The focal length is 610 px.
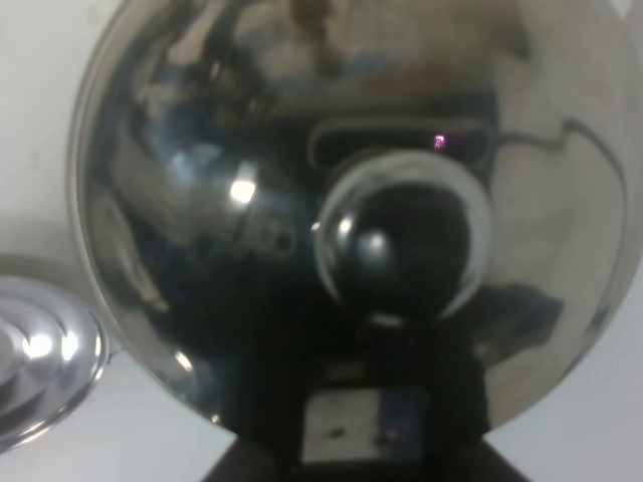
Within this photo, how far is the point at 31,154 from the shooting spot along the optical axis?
192mm

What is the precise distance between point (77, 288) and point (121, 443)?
0.094 meters

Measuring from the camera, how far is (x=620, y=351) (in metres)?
0.335

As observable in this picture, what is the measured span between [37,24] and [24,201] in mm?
55

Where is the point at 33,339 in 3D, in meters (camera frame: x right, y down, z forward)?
(-0.095, 0.032, 0.203)

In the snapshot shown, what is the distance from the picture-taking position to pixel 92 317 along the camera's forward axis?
211mm

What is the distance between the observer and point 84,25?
17.7cm

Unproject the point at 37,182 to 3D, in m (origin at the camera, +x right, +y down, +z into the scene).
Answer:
(-0.091, -0.019, 0.196)

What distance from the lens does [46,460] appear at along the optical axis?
0.878ft

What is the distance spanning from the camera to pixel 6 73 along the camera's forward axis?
0.175 meters

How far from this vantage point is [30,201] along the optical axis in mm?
195

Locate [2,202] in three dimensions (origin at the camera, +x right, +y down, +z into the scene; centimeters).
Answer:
(-9.9, -1.2, 19.1)

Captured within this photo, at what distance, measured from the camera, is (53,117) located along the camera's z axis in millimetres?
190

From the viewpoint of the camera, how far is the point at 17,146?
189 mm

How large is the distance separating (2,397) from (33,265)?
5.1 cm
